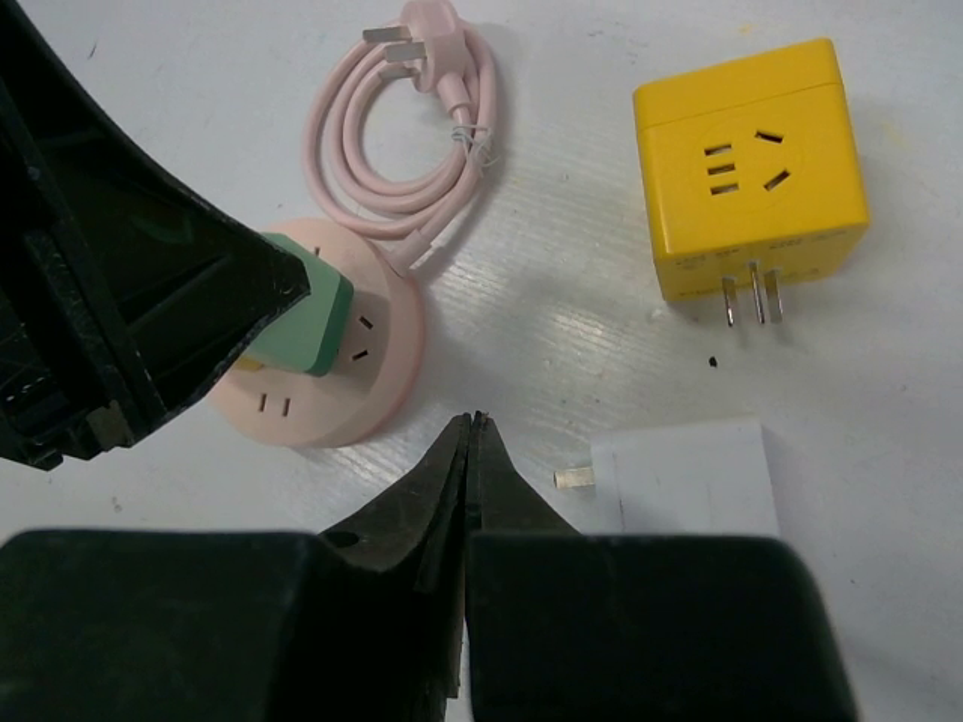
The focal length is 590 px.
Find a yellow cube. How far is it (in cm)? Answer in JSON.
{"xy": [751, 167], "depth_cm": 17.0}
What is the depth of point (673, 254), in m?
0.17
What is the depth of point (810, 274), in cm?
20.3
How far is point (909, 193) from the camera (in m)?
0.21
